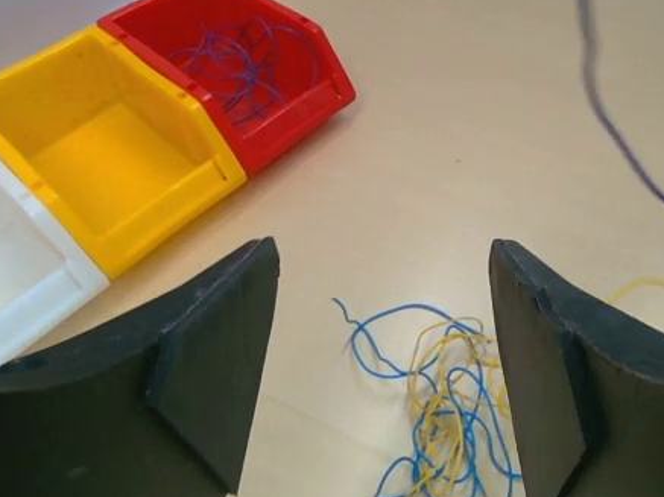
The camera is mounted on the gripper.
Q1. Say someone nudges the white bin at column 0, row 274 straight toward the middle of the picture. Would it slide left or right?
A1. right

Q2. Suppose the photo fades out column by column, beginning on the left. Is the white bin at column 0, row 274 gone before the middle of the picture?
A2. yes

